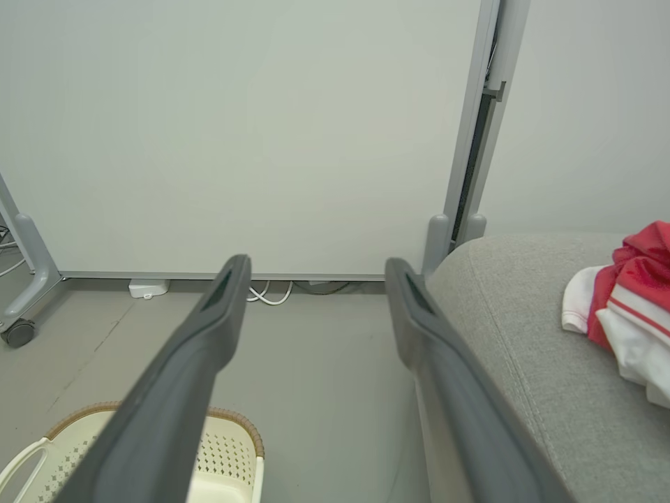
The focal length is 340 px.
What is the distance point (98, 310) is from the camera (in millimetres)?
824

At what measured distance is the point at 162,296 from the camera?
87.5cm

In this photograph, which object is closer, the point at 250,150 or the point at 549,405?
the point at 549,405

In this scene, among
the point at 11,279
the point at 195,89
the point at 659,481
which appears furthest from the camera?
the point at 11,279

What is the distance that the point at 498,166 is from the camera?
0.676 meters

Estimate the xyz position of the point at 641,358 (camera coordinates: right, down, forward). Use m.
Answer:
(0.212, 0.074, 0.237)

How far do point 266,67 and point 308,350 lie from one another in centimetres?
55.8

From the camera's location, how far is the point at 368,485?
52.0cm

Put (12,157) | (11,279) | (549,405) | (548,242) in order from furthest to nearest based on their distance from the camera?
1. (11,279)
2. (12,157)
3. (548,242)
4. (549,405)

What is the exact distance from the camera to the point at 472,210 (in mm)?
731

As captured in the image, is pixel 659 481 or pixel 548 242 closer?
pixel 659 481

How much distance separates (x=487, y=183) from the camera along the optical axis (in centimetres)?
69.7

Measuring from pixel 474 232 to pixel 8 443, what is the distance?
97.6 centimetres

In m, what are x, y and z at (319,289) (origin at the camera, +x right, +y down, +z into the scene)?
(-0.041, 0.099, 0.891)

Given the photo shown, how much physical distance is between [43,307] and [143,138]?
0.557 m

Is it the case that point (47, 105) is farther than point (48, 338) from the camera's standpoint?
No

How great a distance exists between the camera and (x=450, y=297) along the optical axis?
423 millimetres

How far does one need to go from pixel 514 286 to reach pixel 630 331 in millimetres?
129

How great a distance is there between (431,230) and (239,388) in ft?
1.687

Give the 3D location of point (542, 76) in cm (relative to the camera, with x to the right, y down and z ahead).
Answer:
(35.4, -29.9, 58.2)

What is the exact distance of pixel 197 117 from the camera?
62.6 centimetres

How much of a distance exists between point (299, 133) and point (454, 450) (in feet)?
2.108

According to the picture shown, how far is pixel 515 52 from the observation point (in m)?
0.563
